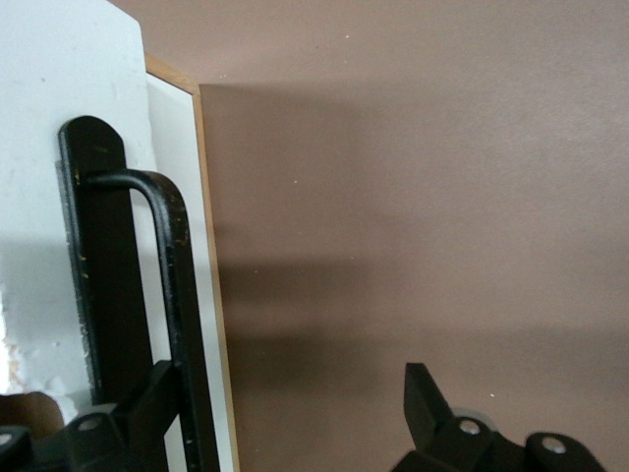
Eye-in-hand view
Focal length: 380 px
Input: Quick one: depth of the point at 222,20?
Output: 28.5 centimetres
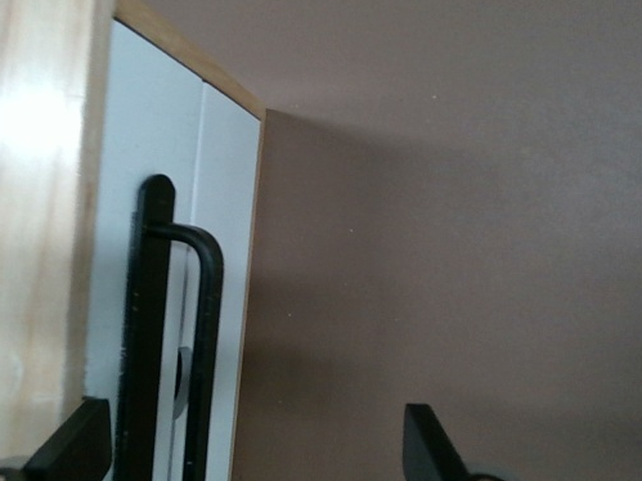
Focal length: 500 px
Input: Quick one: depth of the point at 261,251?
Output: 36.8 centimetres
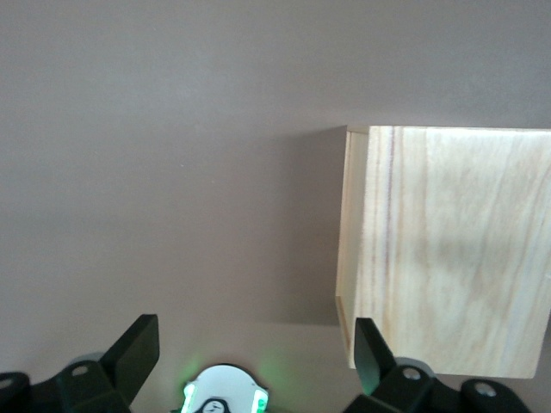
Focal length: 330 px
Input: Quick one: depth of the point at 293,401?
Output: 76.1 centimetres
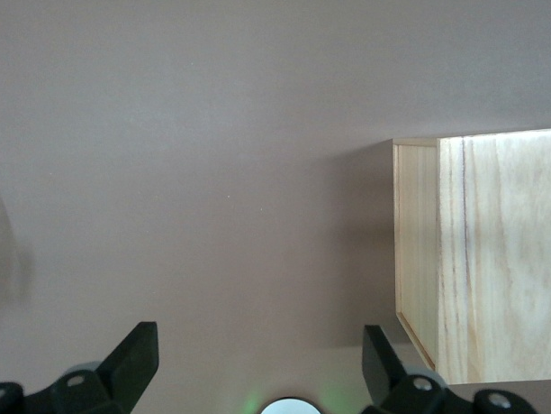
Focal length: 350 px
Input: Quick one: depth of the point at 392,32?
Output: 59.4 centimetres
